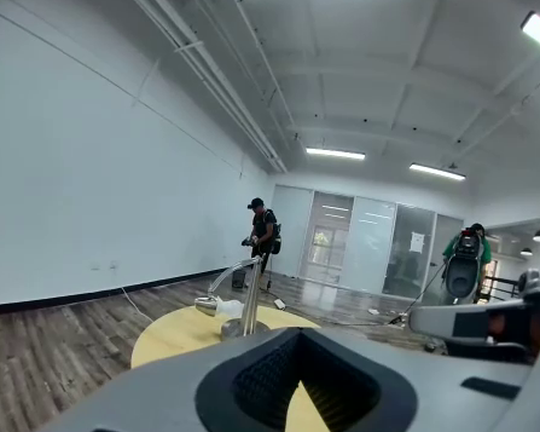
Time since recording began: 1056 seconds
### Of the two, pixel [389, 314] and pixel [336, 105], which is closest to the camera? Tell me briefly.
Between pixel [389, 314] and pixel [336, 105], the lens is nearest to pixel [389, 314].

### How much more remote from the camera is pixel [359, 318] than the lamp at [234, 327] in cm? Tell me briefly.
Depth-wise, pixel [359, 318] exceeds the lamp at [234, 327] by 182 cm.

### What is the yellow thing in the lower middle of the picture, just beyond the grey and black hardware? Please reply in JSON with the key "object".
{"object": "round yellow tabletop"}

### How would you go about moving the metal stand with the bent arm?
Grip it low by its heavy-looking base and keep it upright so the arm doesn't swing or tip it over.

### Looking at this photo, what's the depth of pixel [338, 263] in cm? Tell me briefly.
The camera sees pixel [338, 263] at a depth of 430 cm.

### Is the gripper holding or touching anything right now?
No, nothing can be seen in the gripper's grasp.

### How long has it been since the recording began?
1056 seconds

